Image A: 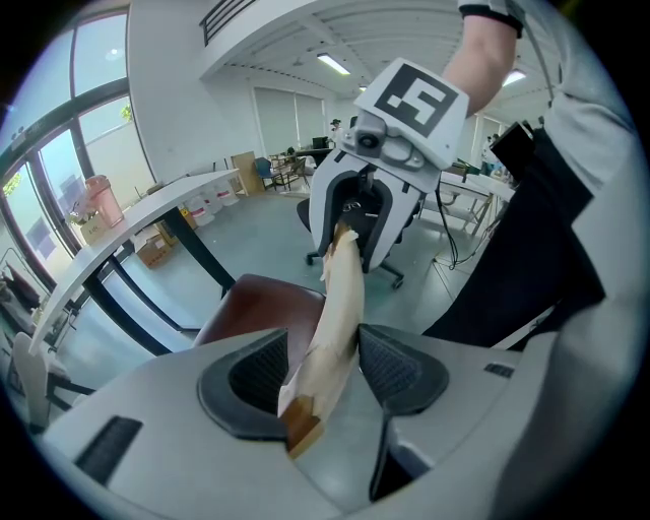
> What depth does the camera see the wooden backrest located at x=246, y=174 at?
It's roughly 2.9 metres from the lens.
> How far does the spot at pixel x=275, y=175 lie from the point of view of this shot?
The camera is 3.3 metres from the spot at pixel x=275, y=175.
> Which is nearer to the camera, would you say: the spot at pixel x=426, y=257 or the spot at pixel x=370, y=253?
The closer one is the spot at pixel x=370, y=253.
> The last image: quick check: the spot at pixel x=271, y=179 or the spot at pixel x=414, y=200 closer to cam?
The spot at pixel x=414, y=200, I think.
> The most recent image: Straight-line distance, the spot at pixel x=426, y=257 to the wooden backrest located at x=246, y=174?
~3.6 metres
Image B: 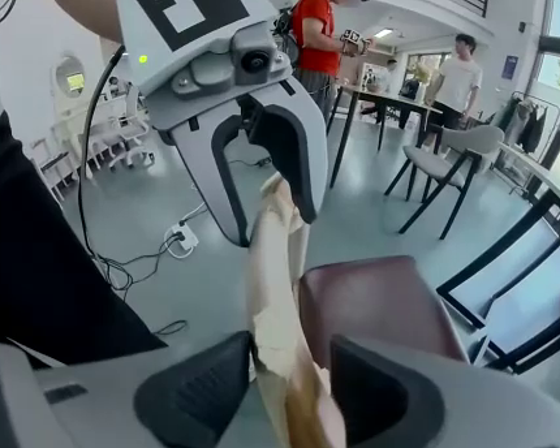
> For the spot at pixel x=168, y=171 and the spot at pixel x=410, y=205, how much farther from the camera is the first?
0.4 metres more distance.
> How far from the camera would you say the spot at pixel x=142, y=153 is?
I'd say 2.3 metres.
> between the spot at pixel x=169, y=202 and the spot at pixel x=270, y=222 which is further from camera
The spot at pixel x=169, y=202 lies farther out.
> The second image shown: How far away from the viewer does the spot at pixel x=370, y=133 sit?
Around 3.0 metres.
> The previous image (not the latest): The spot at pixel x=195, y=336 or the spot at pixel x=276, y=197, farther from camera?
Farther: the spot at pixel x=276, y=197
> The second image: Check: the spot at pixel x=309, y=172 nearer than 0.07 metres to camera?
no
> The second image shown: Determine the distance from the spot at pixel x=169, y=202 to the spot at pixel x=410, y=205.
2.0 metres or so.
